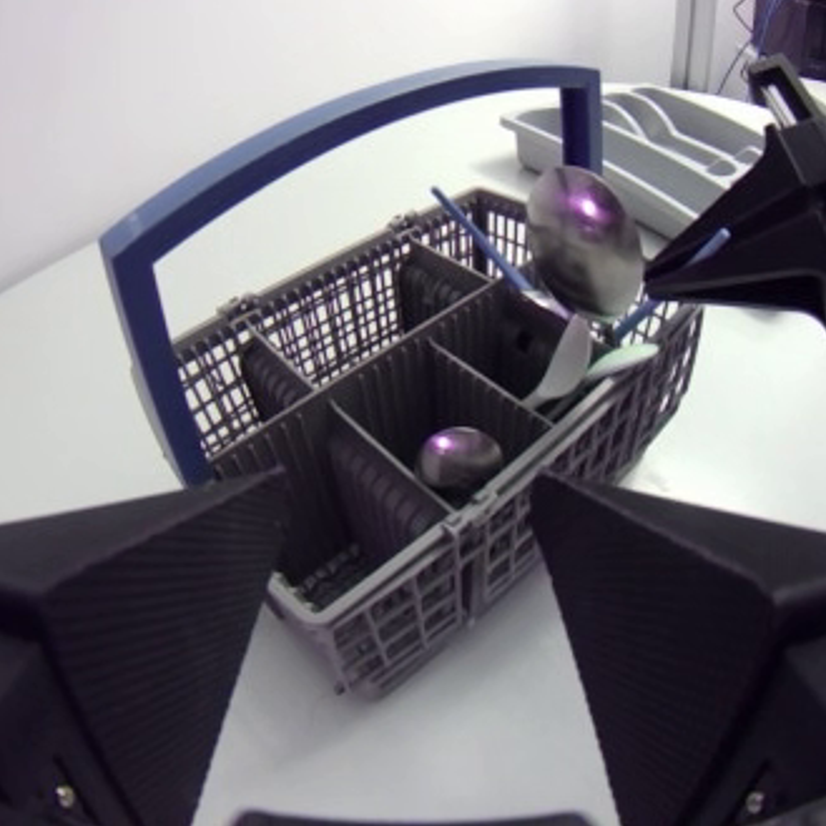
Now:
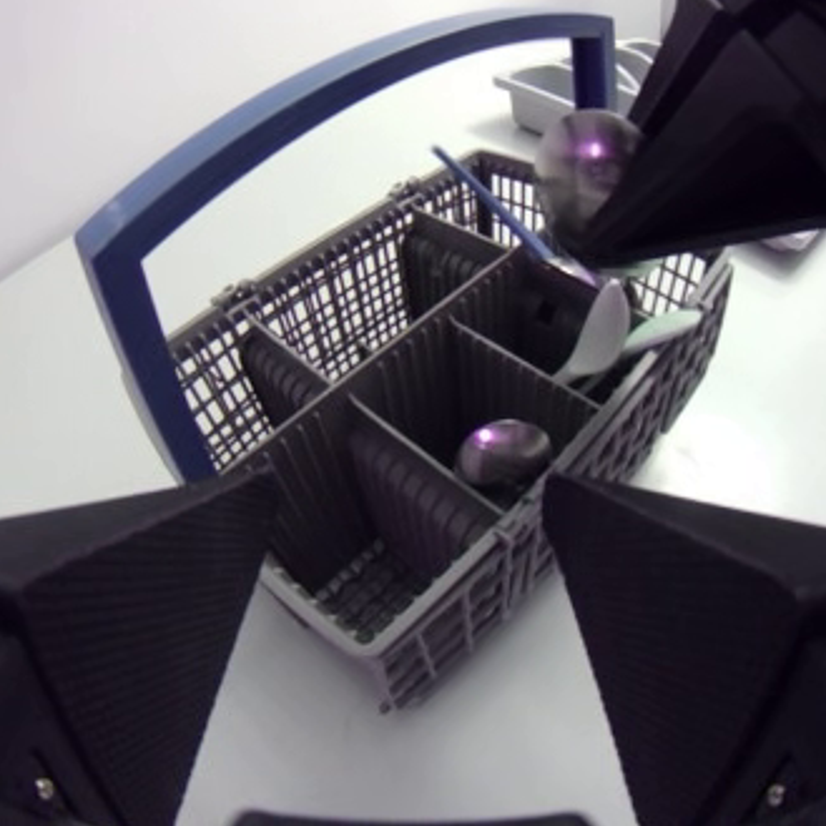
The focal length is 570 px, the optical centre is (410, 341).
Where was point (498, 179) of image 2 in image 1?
[493, 216]
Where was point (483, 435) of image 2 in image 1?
[441, 442]
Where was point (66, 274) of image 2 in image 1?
[85, 277]
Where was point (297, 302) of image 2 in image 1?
[296, 318]
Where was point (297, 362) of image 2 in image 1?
[290, 372]
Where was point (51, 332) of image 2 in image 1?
[62, 333]
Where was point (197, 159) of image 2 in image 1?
[215, 178]
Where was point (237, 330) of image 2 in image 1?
[238, 338]
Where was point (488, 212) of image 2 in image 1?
[480, 249]
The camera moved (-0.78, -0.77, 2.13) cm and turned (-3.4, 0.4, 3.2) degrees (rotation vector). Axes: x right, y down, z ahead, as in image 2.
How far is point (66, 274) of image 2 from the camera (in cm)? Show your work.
In image 1: (85, 277)
Lens distortion: too large to triangulate
Depth ≈ 48.6 cm
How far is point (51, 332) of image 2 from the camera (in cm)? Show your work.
In image 1: (62, 333)
Lens distortion: too large to triangulate
Depth ≈ 42.5 cm
